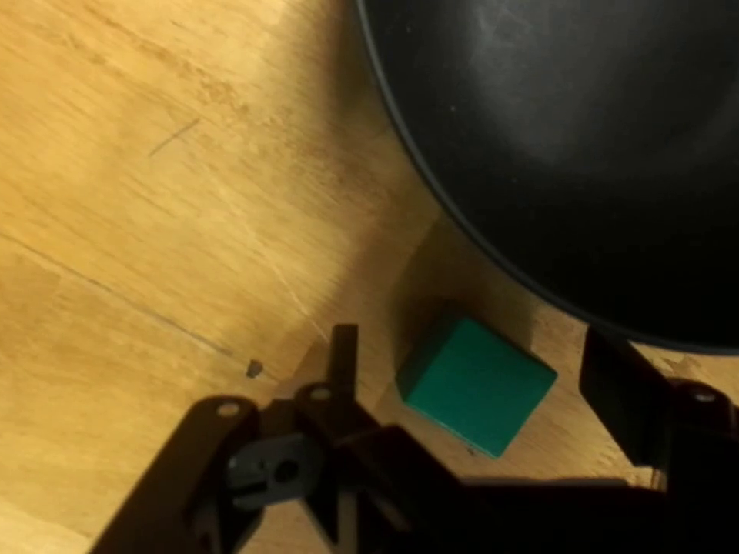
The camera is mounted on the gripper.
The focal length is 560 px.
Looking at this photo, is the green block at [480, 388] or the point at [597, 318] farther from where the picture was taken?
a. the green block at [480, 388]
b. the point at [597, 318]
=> a. the green block at [480, 388]
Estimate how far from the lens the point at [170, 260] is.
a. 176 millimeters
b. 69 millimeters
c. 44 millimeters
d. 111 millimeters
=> a. 176 millimeters
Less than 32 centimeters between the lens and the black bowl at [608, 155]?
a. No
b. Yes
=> b. Yes
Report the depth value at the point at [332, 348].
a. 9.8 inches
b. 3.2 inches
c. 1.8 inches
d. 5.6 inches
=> d. 5.6 inches
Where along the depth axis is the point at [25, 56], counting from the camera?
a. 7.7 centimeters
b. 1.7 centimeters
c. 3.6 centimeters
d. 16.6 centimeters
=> d. 16.6 centimeters
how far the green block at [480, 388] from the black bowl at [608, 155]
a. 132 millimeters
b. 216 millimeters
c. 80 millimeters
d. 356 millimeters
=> c. 80 millimeters
